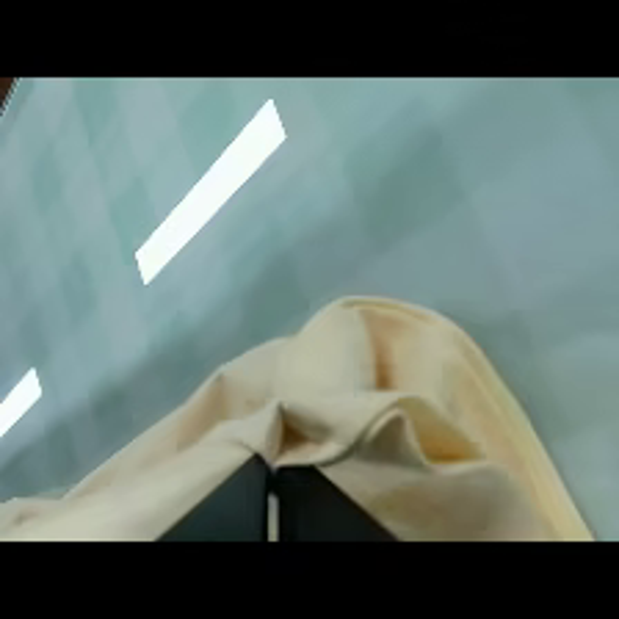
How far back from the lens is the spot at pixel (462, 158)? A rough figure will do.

199 mm

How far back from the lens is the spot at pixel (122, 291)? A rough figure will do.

359 mm

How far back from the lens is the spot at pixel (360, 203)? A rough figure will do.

231 mm

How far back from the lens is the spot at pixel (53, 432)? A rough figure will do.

444 mm

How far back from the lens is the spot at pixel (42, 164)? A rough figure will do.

413 mm

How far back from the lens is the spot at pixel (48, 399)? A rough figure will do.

444 mm

